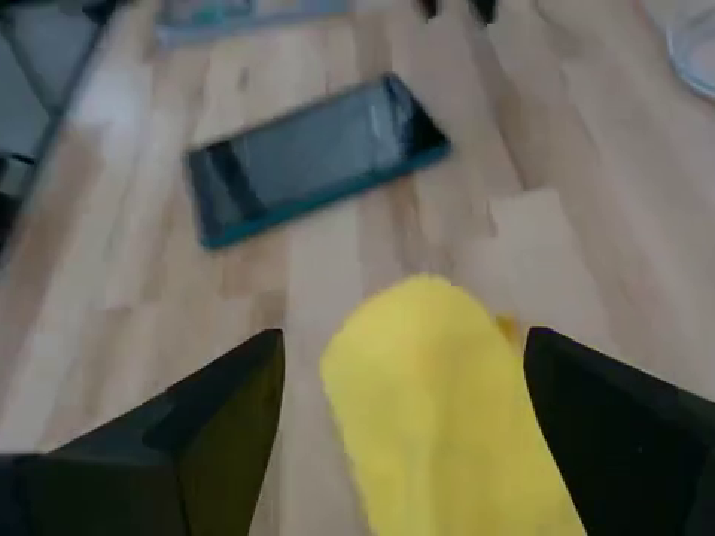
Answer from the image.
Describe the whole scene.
Two dark gripper fingers reach in from the bottom corners on either side of a yellow cloth on a light wooden surface. A phone-like device with a dark screen and a teal edge lies beyond it. Other items, including a clear round object at the right, are partly visible near the edges.
distance from camera to the point at (300, 353)?
27.6 cm
Identify the one closer to the camera: the microfiber cloth @ (443, 389) or the point at (81, 334).
the microfiber cloth @ (443, 389)
Is it more than 21 cm from the camera to the point at (370, 63)?
yes
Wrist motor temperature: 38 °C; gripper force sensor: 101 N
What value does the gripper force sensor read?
The gripper force sensor reads 101 N.
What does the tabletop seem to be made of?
The tabletop seems to be made of wood.
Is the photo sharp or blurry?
The photo is rather blurry, with soft edges throughout.
